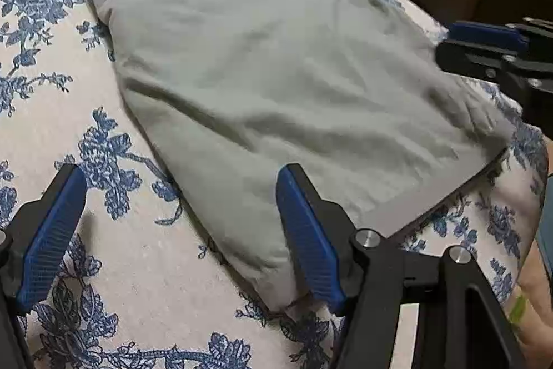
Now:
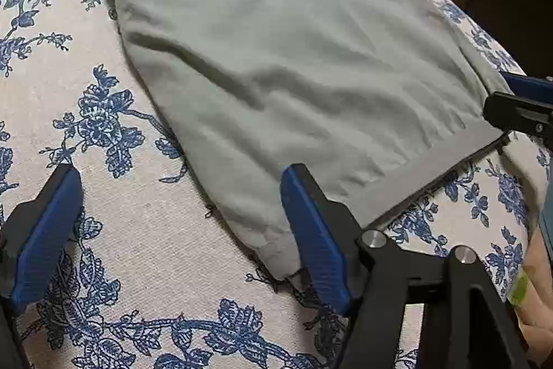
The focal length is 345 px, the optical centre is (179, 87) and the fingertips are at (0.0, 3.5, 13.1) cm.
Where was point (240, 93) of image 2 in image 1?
[234, 137]
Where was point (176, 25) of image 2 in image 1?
[173, 72]
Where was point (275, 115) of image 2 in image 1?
[267, 160]
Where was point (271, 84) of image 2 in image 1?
[264, 128]
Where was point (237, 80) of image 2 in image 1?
[232, 126]
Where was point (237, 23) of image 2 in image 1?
[233, 67]
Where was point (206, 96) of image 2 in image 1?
[202, 139]
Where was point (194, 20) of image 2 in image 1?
[190, 66]
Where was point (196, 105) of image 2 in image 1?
[192, 146]
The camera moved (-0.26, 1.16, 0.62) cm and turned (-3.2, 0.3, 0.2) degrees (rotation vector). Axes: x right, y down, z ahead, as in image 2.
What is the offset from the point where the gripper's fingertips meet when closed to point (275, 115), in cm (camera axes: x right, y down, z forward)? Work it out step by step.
Match in image 1: (267, 160)
Lens distortion: small
Without the rotation = (267, 160) rotated by (3.2, -0.3, -0.2) degrees = (264, 140)
Shift in y = 140 − 115 = 25 px
Pixels from centre = 140 − 87 = 53 px
Depth = (focal length × move down − pixels from centre × move ahead) / shift = (345 × 1.16 − 53 × 0.62) / 25 = (400.2 − 32.86) / 25 = 367.34 / 25 = 14.7 cm
Right of the camera = (x − centre x) × depth / focal length = (275 − 179) × 14.7 / 345 = 4.1 cm
Down from the camera = (y − centre y) × depth / focal length = (115 − 87) × 14.7 / 345 = 1.2 cm
Offset = (right, down, depth) − fingertips = (4.1, 1.2, 14.7) − (0.0, 3.5, 13.1) = (4.1, -2.3, 1.6) cm
Would closing now pinch that exact spot? no
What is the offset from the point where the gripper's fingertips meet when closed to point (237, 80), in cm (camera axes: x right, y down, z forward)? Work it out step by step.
Match in image 1: (232, 126)
Lens distortion: small
Without the rotation = (232, 126) rotated by (3.2, -0.3, -0.2) degrees = (230, 106)
Shift in y = 106 − 80 = 26 px
Pixels from centre = 106 − 87 = 19 px
Depth = (focal length × move down − pixels from centre × move ahead) / shift = (345 × 1.16 − 19 × 0.62) / 26 = (400.2 − 11.78) / 26 = 388.42 / 26 = 14.9 cm
Right of the camera = (x − centre x) × depth / focal length = (237 − 179) × 14.9 / 345 = 2.5 cm
Down from the camera = (y − centre y) × depth / focal length = (80 − 87) × 14.9 / 345 = -0.3 cm
Offset = (right, down, depth) − fingertips = (2.5, -0.3, 14.9) − (0.0, 3.5, 13.1) = (2.5, -3.8, 1.8) cm
Would closing now pinch that exact spot? no
